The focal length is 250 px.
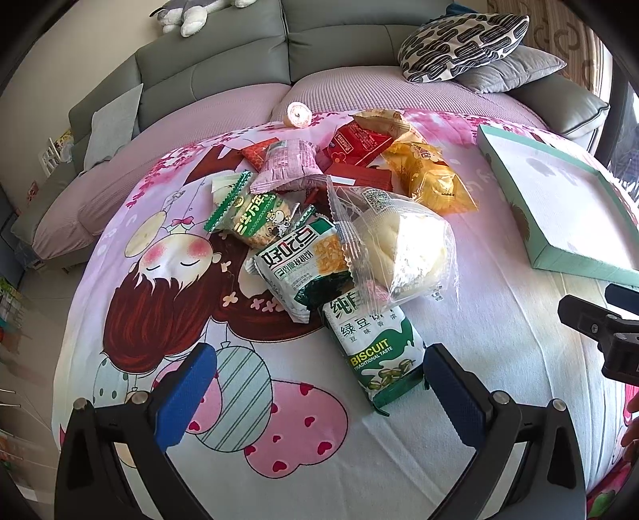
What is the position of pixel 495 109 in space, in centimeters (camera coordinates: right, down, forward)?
(39.7, -37.2, 34.5)

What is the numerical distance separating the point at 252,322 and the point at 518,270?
0.215 m

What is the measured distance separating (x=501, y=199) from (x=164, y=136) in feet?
2.663

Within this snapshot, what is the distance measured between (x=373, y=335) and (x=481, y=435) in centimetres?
7.8

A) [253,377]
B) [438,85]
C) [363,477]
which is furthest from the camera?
[438,85]

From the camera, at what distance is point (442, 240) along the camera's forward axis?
0.128 meters

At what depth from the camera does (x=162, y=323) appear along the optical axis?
0.562 ft

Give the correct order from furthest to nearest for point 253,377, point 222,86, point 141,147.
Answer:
point 222,86 > point 141,147 > point 253,377

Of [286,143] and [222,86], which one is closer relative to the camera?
[286,143]

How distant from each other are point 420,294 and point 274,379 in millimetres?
101

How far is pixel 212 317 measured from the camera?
0.172 m

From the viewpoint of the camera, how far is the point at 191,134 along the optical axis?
0.478m

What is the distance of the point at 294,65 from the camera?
693mm

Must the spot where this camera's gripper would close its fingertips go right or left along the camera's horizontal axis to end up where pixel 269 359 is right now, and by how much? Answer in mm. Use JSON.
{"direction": "left", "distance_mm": 31}

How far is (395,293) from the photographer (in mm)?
117

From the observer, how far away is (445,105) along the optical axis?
364mm

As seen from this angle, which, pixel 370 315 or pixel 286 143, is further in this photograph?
pixel 286 143

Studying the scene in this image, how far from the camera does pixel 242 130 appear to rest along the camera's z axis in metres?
0.374

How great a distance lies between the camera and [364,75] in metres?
0.508

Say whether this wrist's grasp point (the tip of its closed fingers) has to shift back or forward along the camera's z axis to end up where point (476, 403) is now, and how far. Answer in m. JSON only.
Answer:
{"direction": "back", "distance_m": 0.070}

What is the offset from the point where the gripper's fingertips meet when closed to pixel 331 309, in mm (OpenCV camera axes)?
(8, -15, 8)

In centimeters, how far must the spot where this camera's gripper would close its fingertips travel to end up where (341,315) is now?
1.9

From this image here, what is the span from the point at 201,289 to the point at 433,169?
21.7cm

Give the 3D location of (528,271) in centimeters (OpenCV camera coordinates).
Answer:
(17.6, -0.3, 14.9)

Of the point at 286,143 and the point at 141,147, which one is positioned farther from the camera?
the point at 141,147

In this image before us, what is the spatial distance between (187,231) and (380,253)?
0.198m

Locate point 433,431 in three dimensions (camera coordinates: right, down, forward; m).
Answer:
(0.066, 0.089, 0.108)
